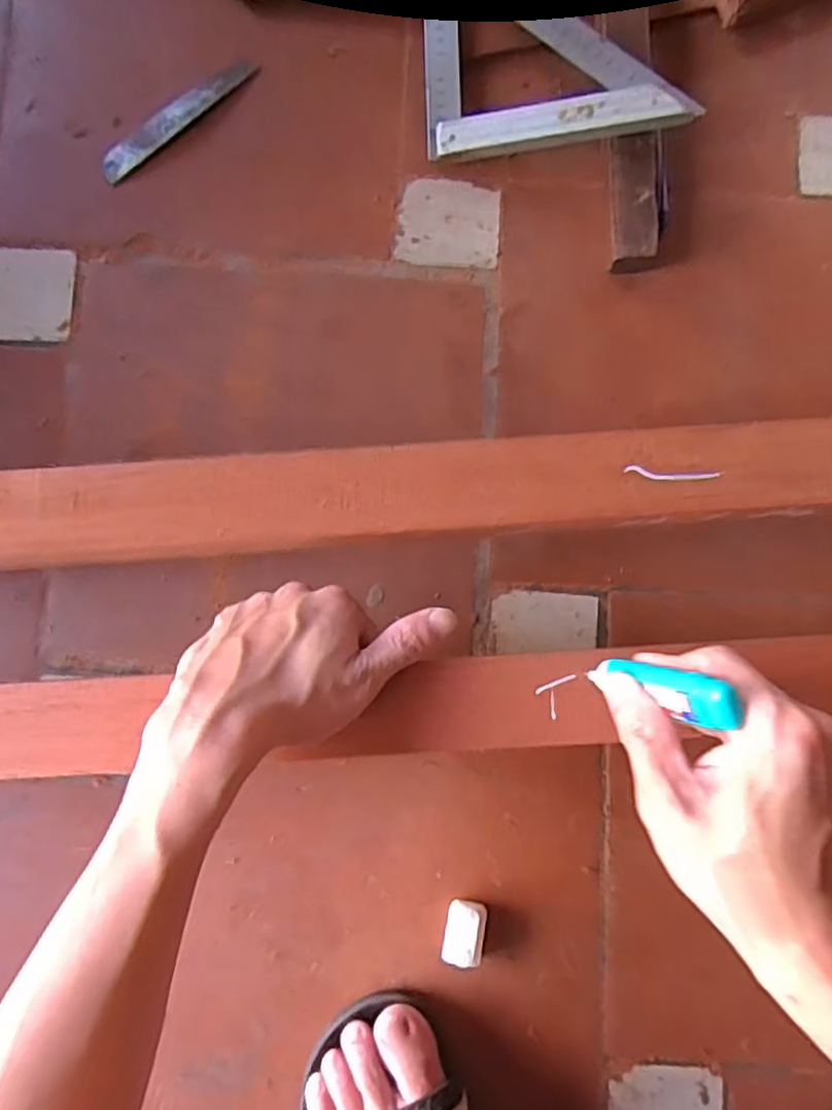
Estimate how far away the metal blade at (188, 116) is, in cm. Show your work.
Opposite edges: (104, 178), (249, 61)
Real size ≈ 14.1 cm
Size in the image = sqrt((249 - 104)^2 + (178 - 61)^2) = 186 px
Focal length ≈ 690 px
Depth = focal length * real size / size in the image = 690 * 14.1 / 186 = 52.3 cm
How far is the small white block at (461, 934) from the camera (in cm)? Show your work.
Opposite edges: (469, 900), (458, 969)
Real size ≈ 4.4 cm
Size in the image = sqrt((469 - 458)^2 + (969 - 900)^2) = 70 px
Depth = focal length * real size / size in the image = 690 * 4.4 / 70 = 43.4 cm
